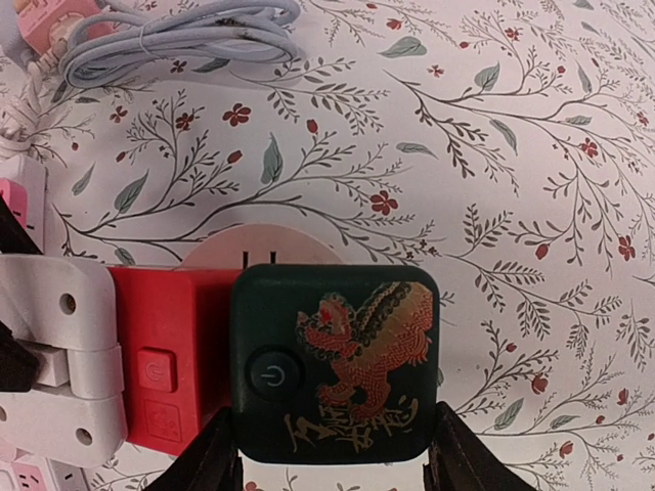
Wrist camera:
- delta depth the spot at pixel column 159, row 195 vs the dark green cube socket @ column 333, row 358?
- 11.2 centimetres
